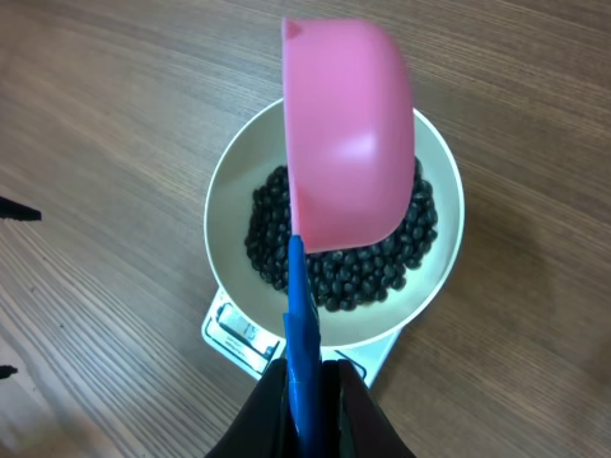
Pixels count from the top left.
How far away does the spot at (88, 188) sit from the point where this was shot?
Approximately 46.3 centimetres
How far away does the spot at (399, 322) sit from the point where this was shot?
Approximately 23.3 centimetres
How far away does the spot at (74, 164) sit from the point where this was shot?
Approximately 47.6 centimetres
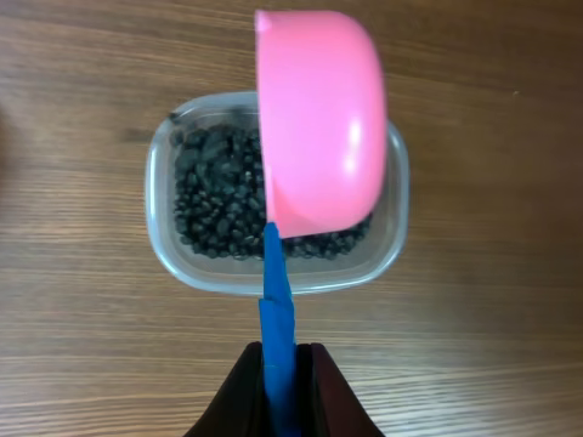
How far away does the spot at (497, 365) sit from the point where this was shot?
Approximately 37.0 centimetres
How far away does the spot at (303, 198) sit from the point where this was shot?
Approximately 13.3 centimetres
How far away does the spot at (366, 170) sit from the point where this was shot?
Approximately 13.3 centimetres
